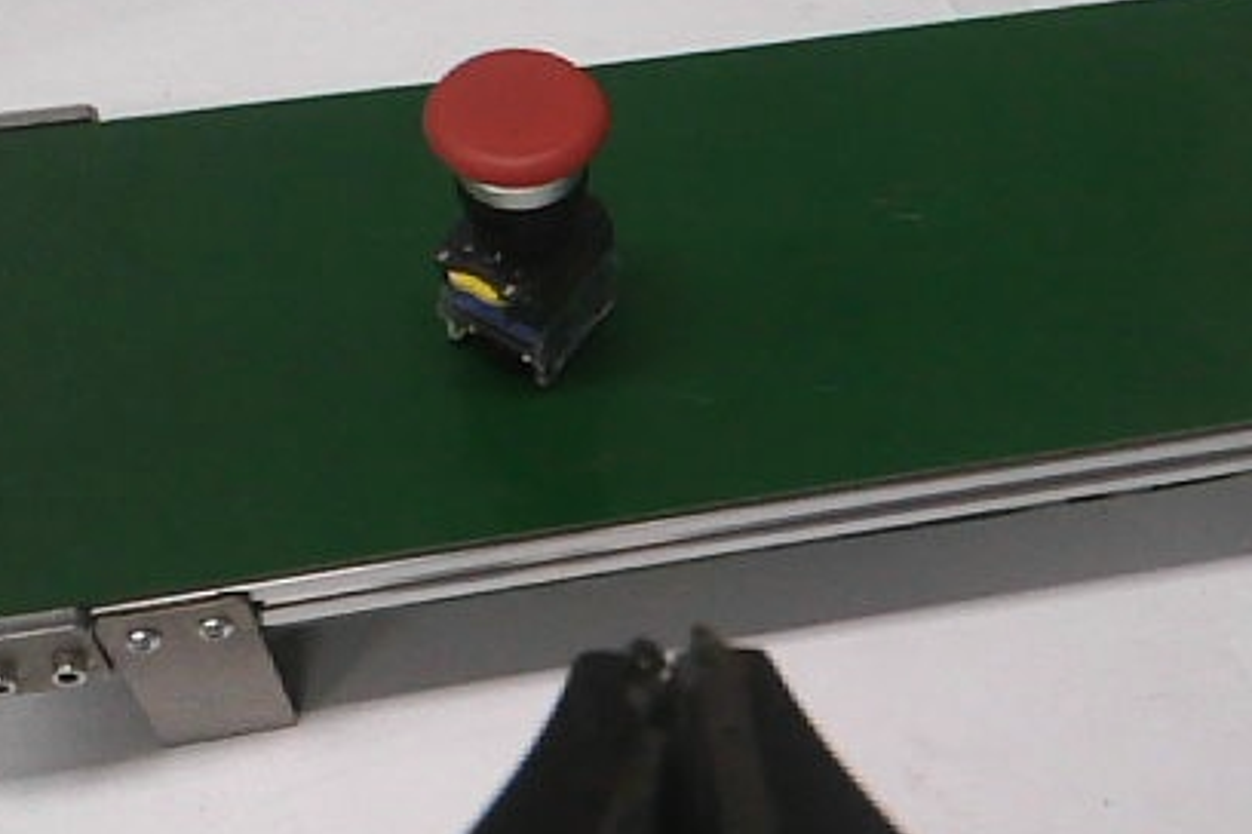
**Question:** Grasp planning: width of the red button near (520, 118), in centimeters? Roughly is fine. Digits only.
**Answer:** 4

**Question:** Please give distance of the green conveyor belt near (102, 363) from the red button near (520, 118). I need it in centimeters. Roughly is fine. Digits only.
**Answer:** 13

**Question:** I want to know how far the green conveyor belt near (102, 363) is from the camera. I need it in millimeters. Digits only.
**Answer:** 368

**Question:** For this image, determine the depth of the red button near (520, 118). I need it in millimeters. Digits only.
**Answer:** 320

